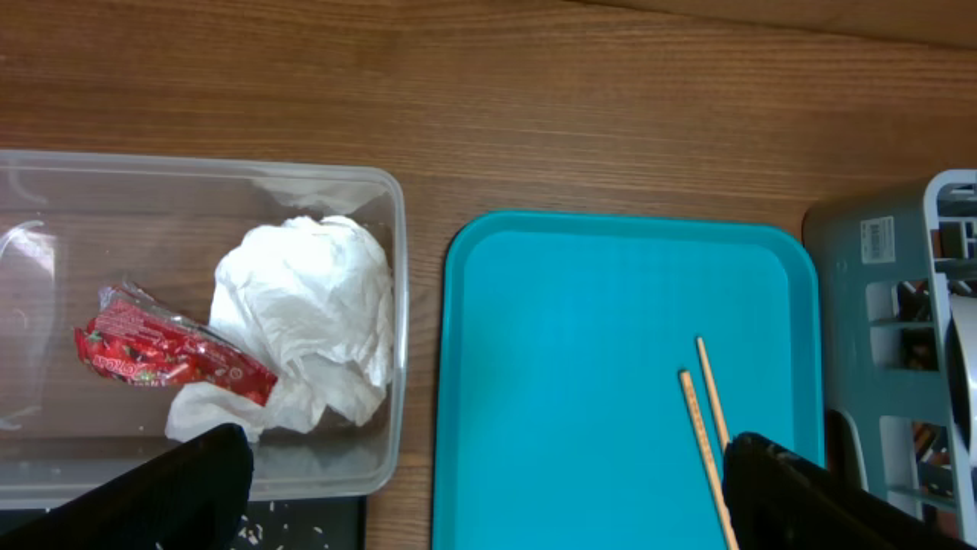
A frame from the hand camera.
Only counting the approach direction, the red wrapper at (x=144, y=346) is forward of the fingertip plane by 19.9 centimetres.
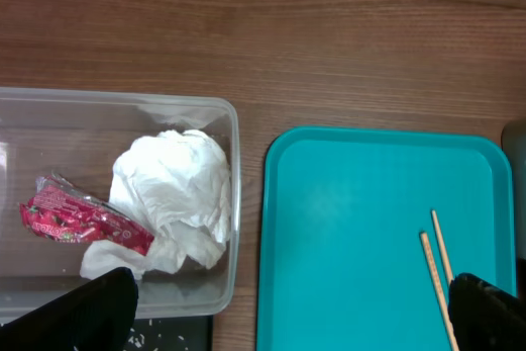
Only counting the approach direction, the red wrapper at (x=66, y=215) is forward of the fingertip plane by 19.9 centimetres.
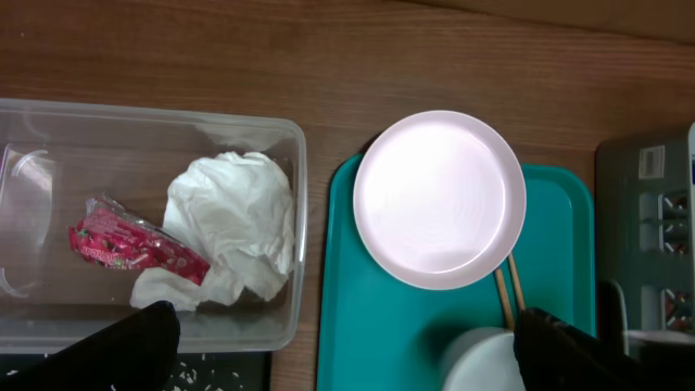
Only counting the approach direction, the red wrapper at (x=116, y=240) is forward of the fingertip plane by 20.4 centimetres.
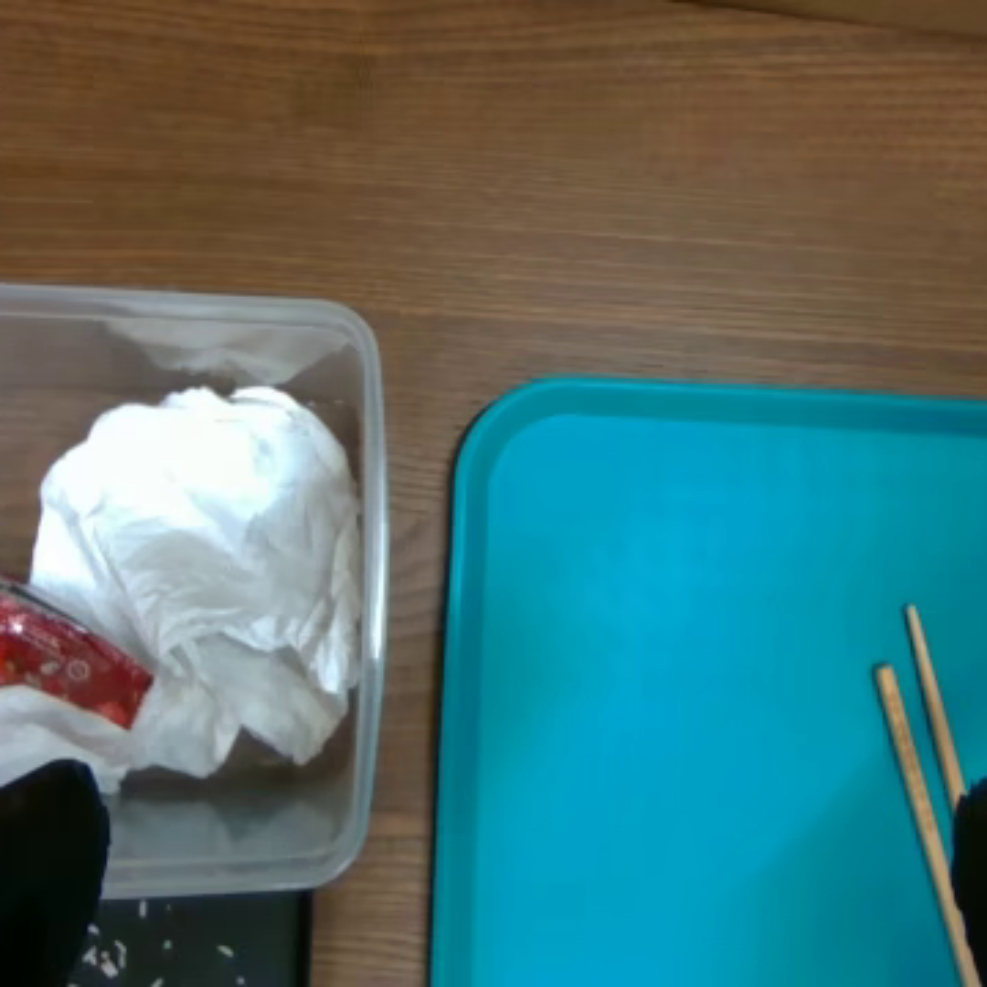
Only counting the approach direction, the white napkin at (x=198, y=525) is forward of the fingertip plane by 23.6 centimetres.
